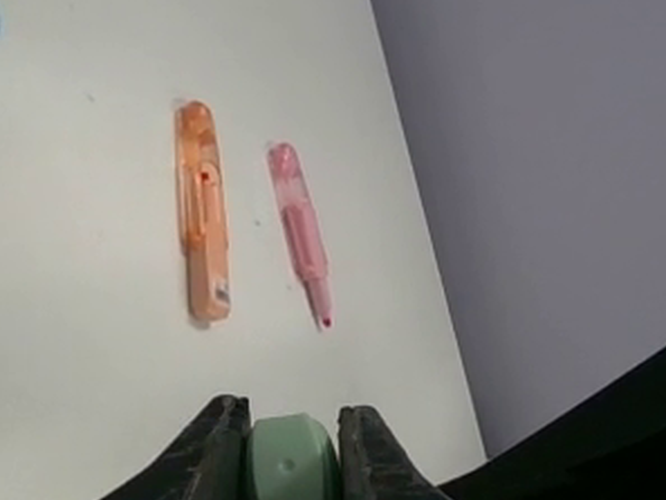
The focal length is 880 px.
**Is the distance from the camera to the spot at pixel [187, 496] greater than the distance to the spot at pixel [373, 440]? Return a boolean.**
false

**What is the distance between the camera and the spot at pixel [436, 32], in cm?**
84.1

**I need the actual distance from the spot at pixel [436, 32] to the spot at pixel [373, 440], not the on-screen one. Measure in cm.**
76.3

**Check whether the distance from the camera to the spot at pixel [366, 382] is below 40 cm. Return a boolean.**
false

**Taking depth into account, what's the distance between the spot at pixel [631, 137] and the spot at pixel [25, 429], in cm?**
61.7

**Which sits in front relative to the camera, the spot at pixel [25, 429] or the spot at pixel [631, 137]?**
spot at pixel [25, 429]

